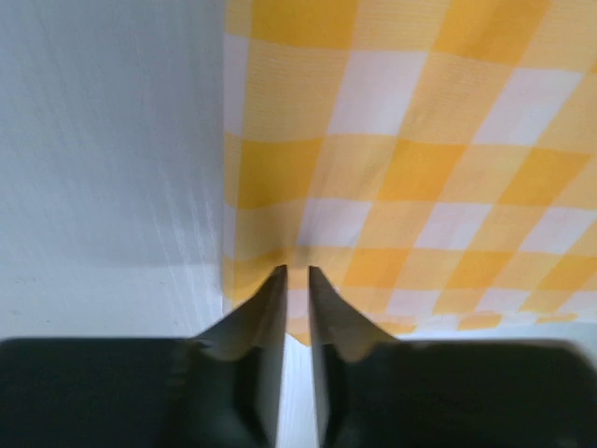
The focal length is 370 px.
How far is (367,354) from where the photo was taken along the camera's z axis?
3.7cm

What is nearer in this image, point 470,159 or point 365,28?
point 365,28

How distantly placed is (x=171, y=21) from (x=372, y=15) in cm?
5.1

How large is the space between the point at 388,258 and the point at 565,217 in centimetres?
7.7

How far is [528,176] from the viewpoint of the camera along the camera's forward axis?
13.1 cm

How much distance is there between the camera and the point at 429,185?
0.13 metres

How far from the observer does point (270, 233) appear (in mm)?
143

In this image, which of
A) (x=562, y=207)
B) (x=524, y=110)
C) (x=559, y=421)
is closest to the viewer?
(x=559, y=421)

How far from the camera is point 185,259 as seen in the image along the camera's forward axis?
0.15 m

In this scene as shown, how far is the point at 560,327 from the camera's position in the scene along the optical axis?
21.9 cm

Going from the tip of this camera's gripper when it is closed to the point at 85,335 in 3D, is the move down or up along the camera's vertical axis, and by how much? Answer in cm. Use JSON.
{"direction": "down", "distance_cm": 3.5}

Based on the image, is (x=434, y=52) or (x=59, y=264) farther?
(x=59, y=264)

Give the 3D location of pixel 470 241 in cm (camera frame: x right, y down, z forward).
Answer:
(7.8, 0.3, 15.3)

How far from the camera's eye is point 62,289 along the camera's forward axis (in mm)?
158

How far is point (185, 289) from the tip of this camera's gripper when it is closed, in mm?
50

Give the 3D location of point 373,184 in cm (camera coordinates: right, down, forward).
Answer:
(2.9, -1.8, 12.8)

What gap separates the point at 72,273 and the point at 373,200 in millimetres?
127

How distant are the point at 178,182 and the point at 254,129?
0.109 ft

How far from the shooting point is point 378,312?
18.7cm

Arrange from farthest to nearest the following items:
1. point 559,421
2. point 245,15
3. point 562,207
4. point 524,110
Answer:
point 562,207 > point 524,110 > point 245,15 > point 559,421

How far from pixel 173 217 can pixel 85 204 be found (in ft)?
0.10

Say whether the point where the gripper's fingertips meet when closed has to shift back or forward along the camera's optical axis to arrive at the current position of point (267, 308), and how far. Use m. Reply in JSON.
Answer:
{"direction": "back", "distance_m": 0.055}

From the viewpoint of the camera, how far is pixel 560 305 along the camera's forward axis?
19.9cm

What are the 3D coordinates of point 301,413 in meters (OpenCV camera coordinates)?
(0.009, 0.147, 0.295)

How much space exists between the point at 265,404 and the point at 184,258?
91mm

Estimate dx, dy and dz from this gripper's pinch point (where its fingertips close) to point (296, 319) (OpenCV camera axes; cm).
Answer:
(0.4, 2.8, 4.1)

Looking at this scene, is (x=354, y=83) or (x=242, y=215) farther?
(x=242, y=215)
